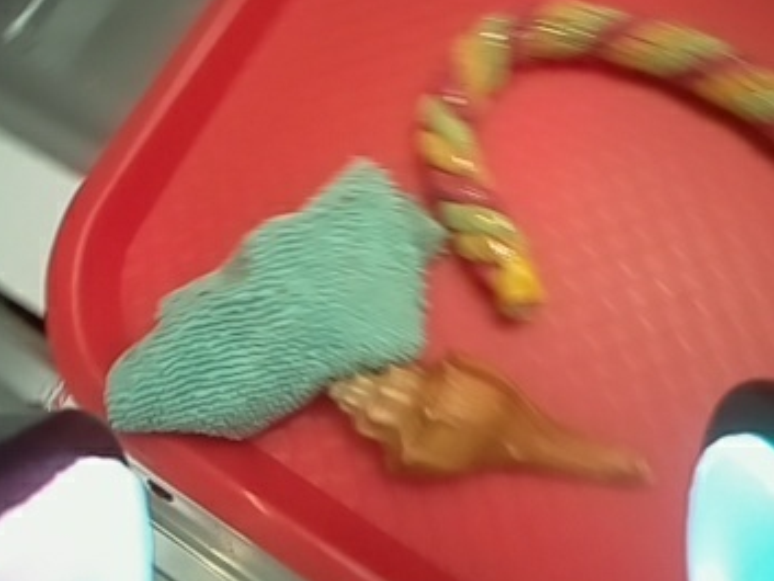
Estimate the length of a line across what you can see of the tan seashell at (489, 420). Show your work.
Real size: about 3.0 cm
Opposite edges: (488, 468), (492, 372)
Size in the image = sqrt((492 - 488)^2 + (468 - 372)^2) = 96 px
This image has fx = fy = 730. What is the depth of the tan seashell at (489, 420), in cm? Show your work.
Depth = focal length * real size / size in the image = 730 * 3.0 / 96 = 22.8 cm
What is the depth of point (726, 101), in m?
0.251
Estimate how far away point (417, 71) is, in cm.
27.0
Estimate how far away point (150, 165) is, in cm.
25.9
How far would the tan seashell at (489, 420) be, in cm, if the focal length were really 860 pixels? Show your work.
Depth = focal length * real size / size in the image = 860 * 3.0 / 96 = 26.9 cm
